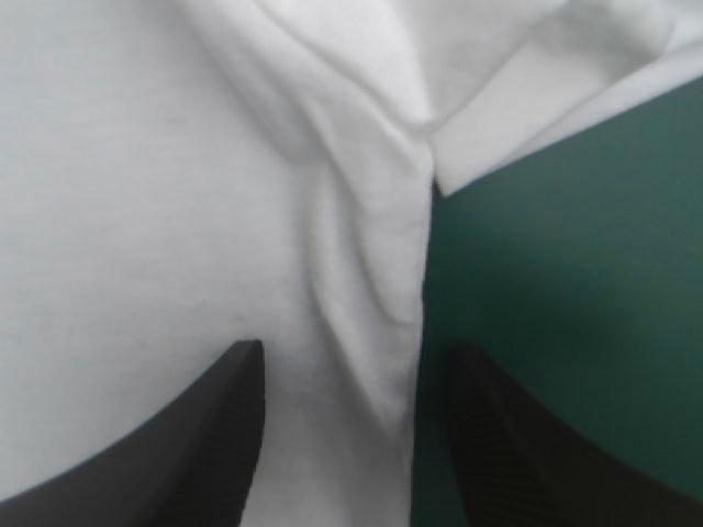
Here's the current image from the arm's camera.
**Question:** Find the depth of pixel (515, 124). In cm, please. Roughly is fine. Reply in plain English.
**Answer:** In this image, the depth of pixel (515, 124) is roughly 11 cm.

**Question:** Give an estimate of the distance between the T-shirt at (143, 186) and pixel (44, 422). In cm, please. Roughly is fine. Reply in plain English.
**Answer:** Measured point to point, the T-shirt at (143, 186) and pixel (44, 422) are 7 cm apart.

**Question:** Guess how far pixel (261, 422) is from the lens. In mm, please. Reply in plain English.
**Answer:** From the viewpoint of this photo, pixel (261, 422) is 116 mm away.

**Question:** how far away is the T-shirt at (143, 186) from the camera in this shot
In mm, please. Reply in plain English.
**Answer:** From the viewpoint of this photo, the T-shirt at (143, 186) is 117 mm away.

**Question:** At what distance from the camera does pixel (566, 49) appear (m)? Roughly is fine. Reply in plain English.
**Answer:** Pixel (566, 49) sits 0.10 m from the camera.

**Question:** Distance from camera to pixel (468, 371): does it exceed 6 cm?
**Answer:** Yes

